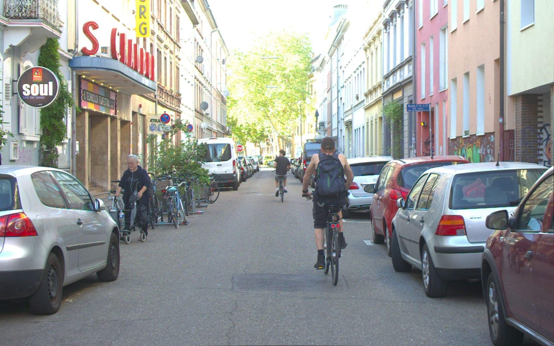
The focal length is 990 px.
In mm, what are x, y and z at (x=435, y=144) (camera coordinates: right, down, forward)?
(6139, -950, 37776)

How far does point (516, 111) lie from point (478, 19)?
17.7 ft

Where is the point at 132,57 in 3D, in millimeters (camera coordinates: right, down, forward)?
(-4761, -3709, 32951)

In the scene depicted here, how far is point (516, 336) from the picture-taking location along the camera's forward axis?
7717 millimetres

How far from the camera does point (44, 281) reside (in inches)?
367

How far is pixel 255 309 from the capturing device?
391 inches

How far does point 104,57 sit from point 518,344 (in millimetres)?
27424

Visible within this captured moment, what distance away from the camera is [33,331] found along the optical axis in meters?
8.88

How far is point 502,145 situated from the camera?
80.2 ft

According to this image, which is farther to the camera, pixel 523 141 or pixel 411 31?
pixel 411 31

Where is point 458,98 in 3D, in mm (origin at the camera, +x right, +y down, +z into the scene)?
(5684, -2197, 30604)

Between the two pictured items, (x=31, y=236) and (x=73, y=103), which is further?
(x=73, y=103)

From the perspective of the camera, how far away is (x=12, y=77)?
2273 cm

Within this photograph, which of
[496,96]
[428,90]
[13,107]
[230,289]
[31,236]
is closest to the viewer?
[31,236]

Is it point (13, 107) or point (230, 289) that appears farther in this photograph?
point (13, 107)

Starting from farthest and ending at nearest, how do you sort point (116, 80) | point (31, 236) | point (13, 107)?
point (116, 80) > point (13, 107) > point (31, 236)

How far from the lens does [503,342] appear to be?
7910 millimetres

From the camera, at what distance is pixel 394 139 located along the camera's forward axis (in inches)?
1977

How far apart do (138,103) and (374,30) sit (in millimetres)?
25526

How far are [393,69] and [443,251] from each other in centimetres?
4084

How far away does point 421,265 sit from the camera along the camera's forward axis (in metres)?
11.8

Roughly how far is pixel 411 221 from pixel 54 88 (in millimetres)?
13394

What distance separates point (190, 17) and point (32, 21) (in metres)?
44.6
